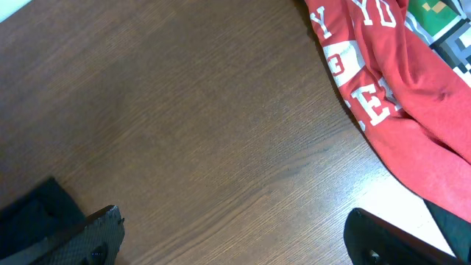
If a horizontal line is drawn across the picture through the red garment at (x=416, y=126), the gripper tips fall below it.
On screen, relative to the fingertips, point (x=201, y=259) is lower.
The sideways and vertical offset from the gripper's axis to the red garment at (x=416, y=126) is 22.7 centimeters right and 4.6 centimeters down.
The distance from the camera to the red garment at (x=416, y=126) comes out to 29.6 centimeters.
